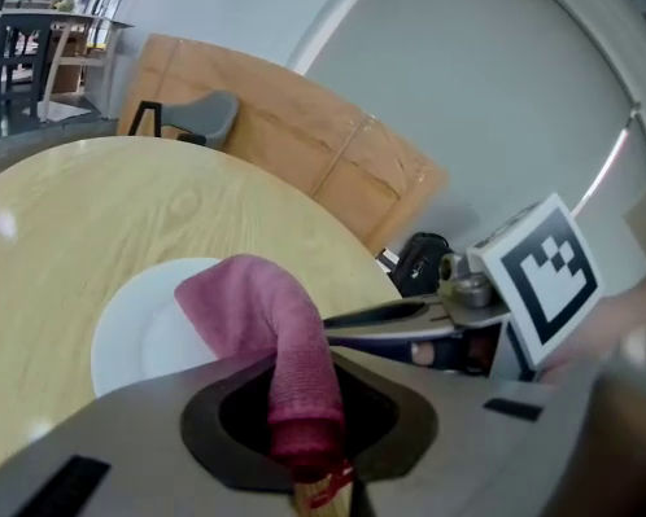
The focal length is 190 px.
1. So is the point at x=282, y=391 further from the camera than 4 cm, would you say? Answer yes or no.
Yes
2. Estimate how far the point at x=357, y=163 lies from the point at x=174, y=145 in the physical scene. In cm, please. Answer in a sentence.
The distance separating the point at x=174, y=145 and the point at x=357, y=163 is roughly 68.4 cm.
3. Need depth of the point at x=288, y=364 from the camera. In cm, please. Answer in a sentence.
Looking through the camera, the point at x=288, y=364 is about 7.5 cm away.
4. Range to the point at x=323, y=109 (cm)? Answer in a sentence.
From where the picture was taken, the point at x=323, y=109 is about 68.4 cm away.
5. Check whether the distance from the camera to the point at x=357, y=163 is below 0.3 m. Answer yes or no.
No
